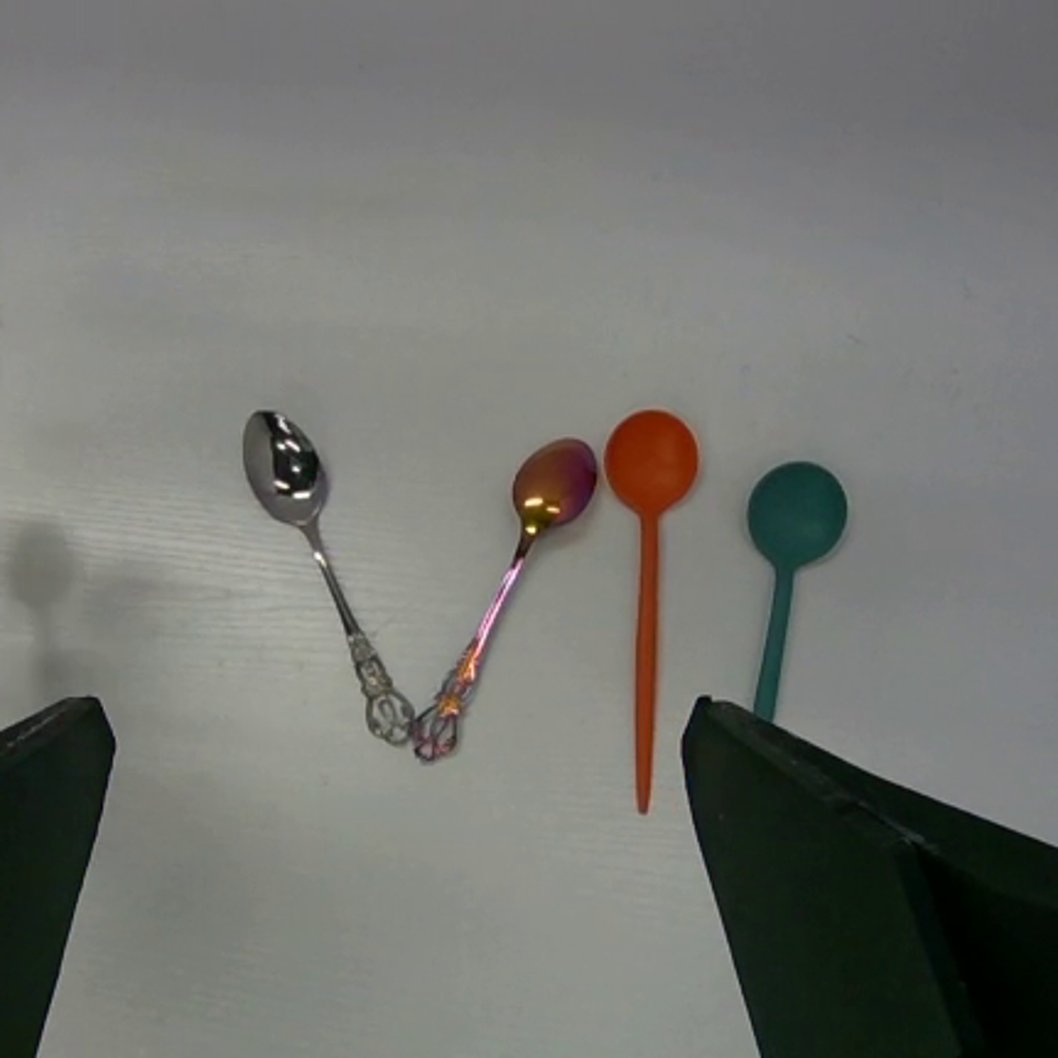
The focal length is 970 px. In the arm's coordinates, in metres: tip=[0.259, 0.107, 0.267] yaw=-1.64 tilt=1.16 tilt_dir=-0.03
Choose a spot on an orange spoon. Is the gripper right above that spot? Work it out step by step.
Orange spoon: at (646, 590)
Going straight down, the gripper lands at: (450, 825)
Error right in the picture: about 0.087 m
Error up in the picture: about 0.098 m
Picture right, in the arm's axes = (cos(yaw), sin(yaw)) = (cos(-1.64), sin(-1.64)) = (-0.069, -0.998)
Picture up, in the arm's axes = (-sin(yaw), cos(yaw)) = (0.998, -0.069)
Move = error right * picture right + error up * picture up = 0.087 * (-0.069, -0.998) + 0.098 * (0.998, -0.069) = (0.092, -0.094) m
Goal = tip + move = (0.259, 0.107) + (0.092, -0.094) = (0.351, 0.013) m
Length of the move = sqrt(0.092^2 + (-0.094)^2) = 0.132 m
Lined up (within 0.02 m)? 0.132 >= 0.02, so no
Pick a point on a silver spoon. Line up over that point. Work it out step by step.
Silver spoon: at (312, 553)
Going straight down, the gripper lands at: (450, 825)
Error right in the picture: about -0.061 m
Error up in the picture: about 0.121 m
Picture right, in the arm's axes = (cos(yaw), sin(yaw)) = (cos(-1.64), sin(-1.64)) = (-0.069, -0.998)
Picture up, in the arm's axes = (-sin(yaw), cos(yaw)) = (0.998, -0.069)
Move = error right * picture right + error up * picture up = -0.061 * (-0.069, -0.998) + 0.121 * (0.998, -0.069) = (0.125, 0.053) m
Goal = tip + move = (0.259, 0.107) + (0.125, 0.053) = (0.384, 0.160) m
Length of the move = sqrt(0.125^2 + 0.053^2) = 0.136 m
Lined up to begin with (within 0.02 m)? 0.136 >= 0.02, so no
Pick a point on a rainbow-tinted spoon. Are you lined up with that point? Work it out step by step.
Rainbow-tinted spoon: at (509, 578)
Going straight down, the gripper lands at: (450, 825)
Error right in the picture: about 0.028 m
Error up in the picture: about 0.105 m
Picture right, in the arm's axes = (cos(yaw), sin(yaw)) = (cos(-1.64), sin(-1.64)) = (-0.069, -0.998)
Picture up, in the arm's axes = (-sin(yaw), cos(yaw)) = (0.998, -0.069)
Move = error right * picture right + error up * picture up = 0.028 * (-0.069, -0.998) + 0.105 * (0.998, -0.069) = (0.103, -0.035) m
Goal = tip + move = (0.259, 0.107) + (0.103, -0.035) = (0.362, 0.072) m
Length of the move = sqrt(0.103^2 + (-0.035)^2) = 0.109 m
Lined up (within 0.02 m)? 0.109 >= 0.02, so no
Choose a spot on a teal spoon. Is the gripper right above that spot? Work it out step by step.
Teal spoon: at (786, 565)
Going straight down, the gripper lands at: (450, 825)
Error right in the picture: about 0.147 m
Error up in the picture: about 0.107 m
Picture right, in the arm's axes = (cos(yaw), sin(yaw)) = (cos(-1.64), sin(-1.64)) = (-0.069, -0.998)
Picture up, in the arm's axes = (-sin(yaw), cos(yaw)) = (0.998, -0.069)
Move = error right * picture right + error up * picture up = 0.147 * (-0.069, -0.998) + 0.107 * (0.998, -0.069) = (0.097, -0.154) m
Goal = tip + move = (0.259, 0.107) + (0.097, -0.154) = (0.356, -0.047) m
Length of the move = sqrt(0.097^2 + (-0.154)^2) = 0.182 m
Lined up (within 0.02 m)? 0.182 >= 0.02, so no
